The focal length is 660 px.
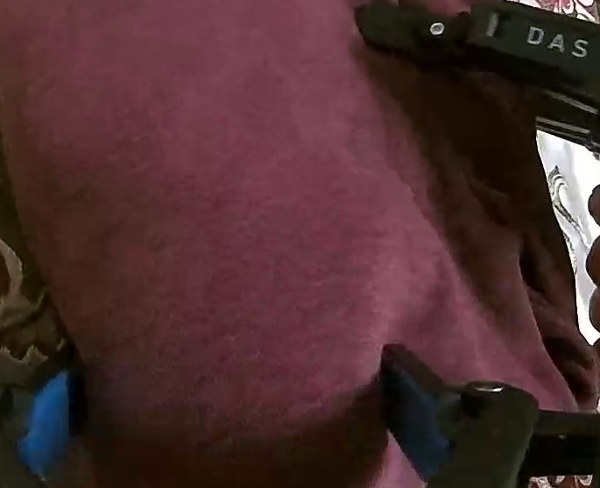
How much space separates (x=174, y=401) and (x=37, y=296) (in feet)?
0.205

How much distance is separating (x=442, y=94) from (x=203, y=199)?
113 millimetres

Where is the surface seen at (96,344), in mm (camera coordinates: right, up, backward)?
(-41, -21, -129)

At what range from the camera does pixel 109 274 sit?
5.24 inches

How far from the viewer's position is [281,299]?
5.30 inches

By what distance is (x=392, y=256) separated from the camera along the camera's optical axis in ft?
0.495

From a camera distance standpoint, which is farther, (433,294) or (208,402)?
(433,294)

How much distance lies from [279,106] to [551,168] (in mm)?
256

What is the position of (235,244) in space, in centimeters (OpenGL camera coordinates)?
(-1.4, 0.0, -13.7)

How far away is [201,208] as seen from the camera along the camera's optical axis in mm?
138

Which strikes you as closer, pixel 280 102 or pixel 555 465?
pixel 555 465

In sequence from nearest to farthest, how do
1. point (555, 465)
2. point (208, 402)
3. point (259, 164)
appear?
point (555, 465) < point (208, 402) < point (259, 164)

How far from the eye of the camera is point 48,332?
6.42 inches

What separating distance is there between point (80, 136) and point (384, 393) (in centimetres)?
8.7

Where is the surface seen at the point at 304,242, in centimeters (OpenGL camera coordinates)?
(0.1, 0.0, -14.2)

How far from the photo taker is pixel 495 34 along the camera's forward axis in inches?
7.77

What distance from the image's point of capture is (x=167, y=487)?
0.126 meters

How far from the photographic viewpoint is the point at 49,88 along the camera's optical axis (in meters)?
0.144

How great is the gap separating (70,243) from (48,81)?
4.1 centimetres

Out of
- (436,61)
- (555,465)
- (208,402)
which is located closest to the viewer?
(555,465)

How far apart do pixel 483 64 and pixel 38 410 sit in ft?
0.560

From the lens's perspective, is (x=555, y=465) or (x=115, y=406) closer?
(x=555, y=465)

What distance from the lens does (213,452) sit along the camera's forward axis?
0.124 meters
